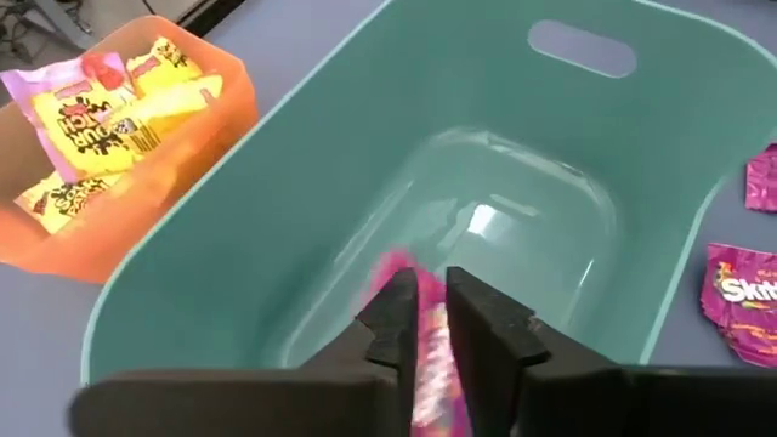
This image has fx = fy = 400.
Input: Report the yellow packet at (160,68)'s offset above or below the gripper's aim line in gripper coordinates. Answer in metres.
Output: up by 0.064 m
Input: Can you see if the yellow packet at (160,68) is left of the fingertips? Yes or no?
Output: yes
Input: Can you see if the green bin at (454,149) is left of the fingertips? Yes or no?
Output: no
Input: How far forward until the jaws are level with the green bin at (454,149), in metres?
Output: 0.208 m
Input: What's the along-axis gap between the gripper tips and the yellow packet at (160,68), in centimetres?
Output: 20.9 cm
